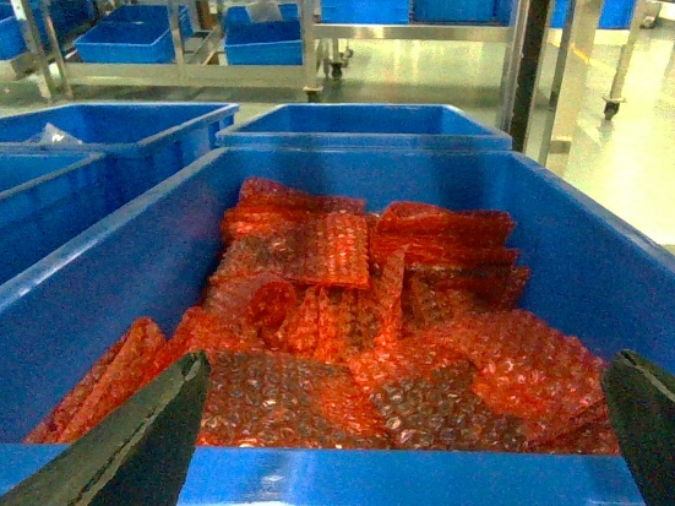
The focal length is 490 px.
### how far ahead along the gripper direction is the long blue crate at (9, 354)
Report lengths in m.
0.086

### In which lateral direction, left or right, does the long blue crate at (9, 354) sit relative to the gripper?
left

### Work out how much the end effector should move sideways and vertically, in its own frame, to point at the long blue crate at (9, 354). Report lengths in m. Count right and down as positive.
(-0.164, 0.076)

